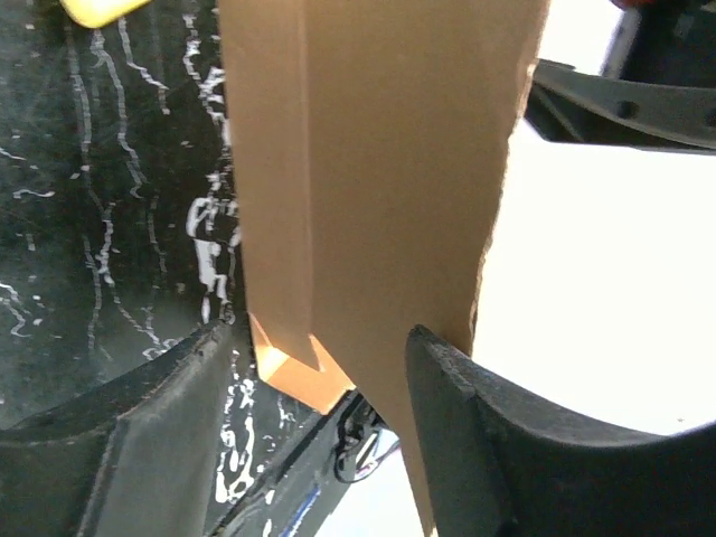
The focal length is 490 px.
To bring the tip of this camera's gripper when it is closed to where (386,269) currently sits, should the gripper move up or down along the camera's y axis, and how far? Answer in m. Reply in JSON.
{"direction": "up", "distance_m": 0.019}

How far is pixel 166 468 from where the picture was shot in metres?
0.084

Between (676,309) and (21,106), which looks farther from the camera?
(676,309)

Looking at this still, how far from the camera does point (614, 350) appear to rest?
73.6cm

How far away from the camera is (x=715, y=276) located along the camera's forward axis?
25.97 inches

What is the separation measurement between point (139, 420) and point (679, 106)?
0.228 meters

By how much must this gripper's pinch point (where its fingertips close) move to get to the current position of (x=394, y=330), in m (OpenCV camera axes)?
(0.027, 0.005, 0.041)

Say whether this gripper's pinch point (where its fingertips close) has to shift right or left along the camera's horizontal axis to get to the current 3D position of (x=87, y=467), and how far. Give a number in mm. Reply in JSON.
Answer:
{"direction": "left", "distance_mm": 20}

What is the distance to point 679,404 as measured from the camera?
72.4 centimetres

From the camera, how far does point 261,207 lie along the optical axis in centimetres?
24.5

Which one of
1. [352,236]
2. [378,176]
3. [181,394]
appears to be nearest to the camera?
[181,394]

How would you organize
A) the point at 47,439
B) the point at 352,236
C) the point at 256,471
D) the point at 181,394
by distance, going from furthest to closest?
the point at 256,471 > the point at 352,236 > the point at 181,394 > the point at 47,439

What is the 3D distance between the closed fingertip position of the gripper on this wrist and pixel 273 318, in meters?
0.136

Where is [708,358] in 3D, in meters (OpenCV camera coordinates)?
(0.481, 0.124, 0.692)

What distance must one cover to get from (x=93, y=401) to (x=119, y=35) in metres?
0.154

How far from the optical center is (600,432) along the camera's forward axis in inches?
2.64

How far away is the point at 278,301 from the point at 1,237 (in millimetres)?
140

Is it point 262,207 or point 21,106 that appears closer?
point 21,106

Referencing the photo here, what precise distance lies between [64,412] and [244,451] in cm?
27.1

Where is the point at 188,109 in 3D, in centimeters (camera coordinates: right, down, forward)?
(-7.8, -7.3, 21.8)

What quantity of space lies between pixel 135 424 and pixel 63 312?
0.434ft

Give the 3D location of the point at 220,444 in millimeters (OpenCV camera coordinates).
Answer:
(-86, 111, 296)

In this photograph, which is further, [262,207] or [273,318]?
[273,318]

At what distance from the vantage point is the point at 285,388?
1.081 ft

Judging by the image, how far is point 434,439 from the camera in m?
0.109

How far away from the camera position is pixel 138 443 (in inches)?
2.81

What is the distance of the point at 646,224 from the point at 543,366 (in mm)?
258
